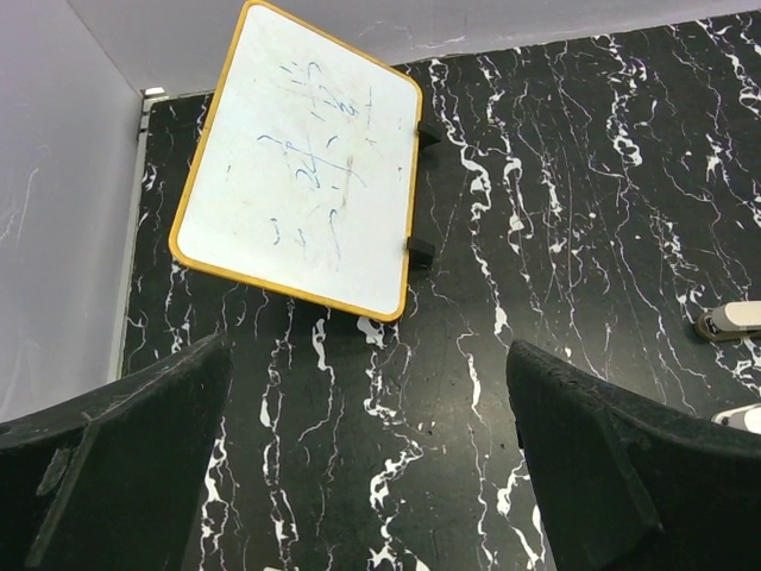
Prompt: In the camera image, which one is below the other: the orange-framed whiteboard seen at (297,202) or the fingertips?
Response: The fingertips appear below the orange-framed whiteboard seen at (297,202) in the camera image.

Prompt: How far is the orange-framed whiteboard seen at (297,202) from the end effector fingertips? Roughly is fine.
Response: It's 29 centimetres.

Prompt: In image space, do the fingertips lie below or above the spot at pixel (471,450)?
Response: The fingertips appear above the spot at pixel (471,450) in the photo.

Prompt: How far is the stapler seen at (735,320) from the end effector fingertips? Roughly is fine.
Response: It's 39 centimetres.

